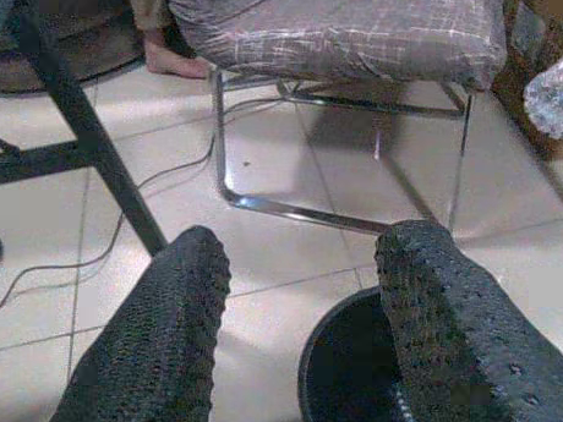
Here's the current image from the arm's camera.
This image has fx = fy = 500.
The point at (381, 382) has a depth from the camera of 74.2 cm.
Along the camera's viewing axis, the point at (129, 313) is 7.0 cm out.
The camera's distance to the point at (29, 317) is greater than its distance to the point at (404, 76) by 24.2 cm.
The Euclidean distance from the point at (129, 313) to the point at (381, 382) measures 73.2 cm.
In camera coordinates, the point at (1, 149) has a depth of 50.8 cm.
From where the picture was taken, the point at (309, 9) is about 75.4 cm away.
